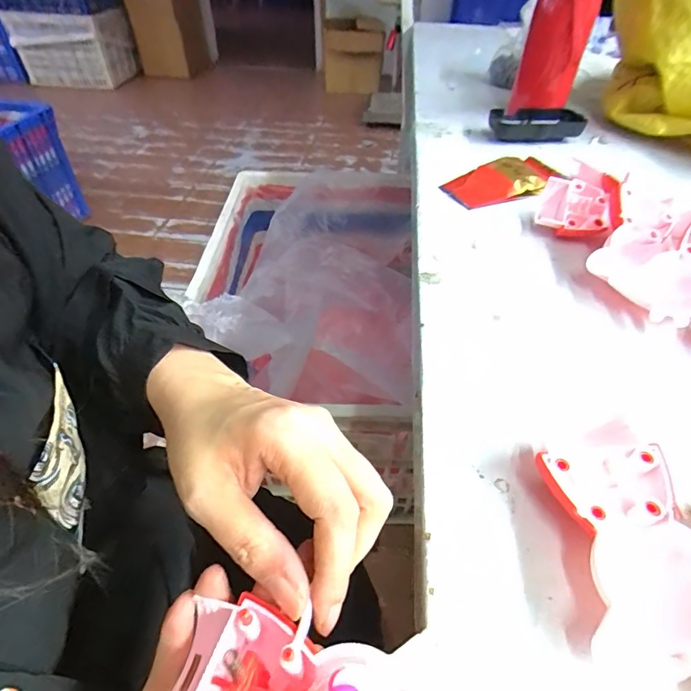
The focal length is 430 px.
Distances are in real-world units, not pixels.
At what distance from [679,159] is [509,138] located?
194mm

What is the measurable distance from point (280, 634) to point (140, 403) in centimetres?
17.5

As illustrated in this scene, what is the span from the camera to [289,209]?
1089 millimetres

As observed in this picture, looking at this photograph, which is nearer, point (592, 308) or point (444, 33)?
point (592, 308)

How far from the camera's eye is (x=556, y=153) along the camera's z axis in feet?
1.793

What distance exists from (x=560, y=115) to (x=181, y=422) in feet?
1.886

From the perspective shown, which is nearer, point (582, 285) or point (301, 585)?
point (301, 585)

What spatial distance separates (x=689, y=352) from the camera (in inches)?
11.13

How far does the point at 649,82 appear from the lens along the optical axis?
54.5 cm

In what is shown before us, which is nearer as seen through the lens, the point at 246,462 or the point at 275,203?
the point at 246,462

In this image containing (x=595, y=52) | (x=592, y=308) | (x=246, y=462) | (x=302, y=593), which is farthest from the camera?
(x=595, y=52)

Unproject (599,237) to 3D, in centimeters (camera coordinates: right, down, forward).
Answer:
(21.0, -9.0, 35.6)

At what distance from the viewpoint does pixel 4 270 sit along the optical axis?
8.15 inches

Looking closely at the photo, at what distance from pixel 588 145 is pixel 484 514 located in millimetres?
528

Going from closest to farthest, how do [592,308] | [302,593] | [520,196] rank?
[302,593]
[592,308]
[520,196]

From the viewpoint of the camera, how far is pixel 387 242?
1.295 metres

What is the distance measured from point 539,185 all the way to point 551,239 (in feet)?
0.279

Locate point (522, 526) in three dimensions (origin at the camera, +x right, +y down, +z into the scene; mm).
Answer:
(82, 83, 198)

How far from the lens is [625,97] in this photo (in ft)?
1.820

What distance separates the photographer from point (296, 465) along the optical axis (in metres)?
0.170

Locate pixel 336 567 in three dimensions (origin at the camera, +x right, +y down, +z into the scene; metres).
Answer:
(-0.004, 0.083, 0.162)

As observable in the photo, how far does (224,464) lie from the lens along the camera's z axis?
18.5cm

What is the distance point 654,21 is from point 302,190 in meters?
0.806
